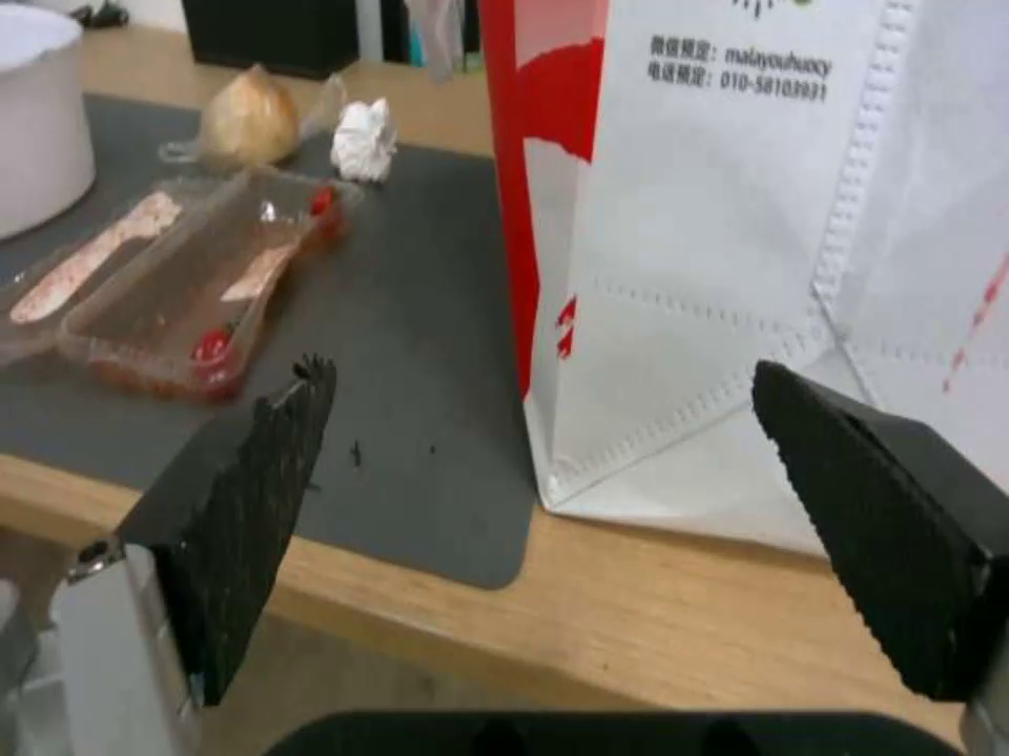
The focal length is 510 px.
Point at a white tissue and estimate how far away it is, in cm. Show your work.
Position in the image: (366, 134)
Endpoints: (333, 137), (395, 140)
Size in the image = √((395 - 333)² + (140 - 137)²) = 62 px
Real size ≈ 5.9 cm
Depth = focal length × real size / size in the image = 510 × 5.9 / 62 = 48.5 cm
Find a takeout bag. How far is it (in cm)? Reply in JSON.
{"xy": [741, 182], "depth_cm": 18.2}
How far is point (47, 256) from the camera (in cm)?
38.1
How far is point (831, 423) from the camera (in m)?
0.097
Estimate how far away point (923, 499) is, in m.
0.078
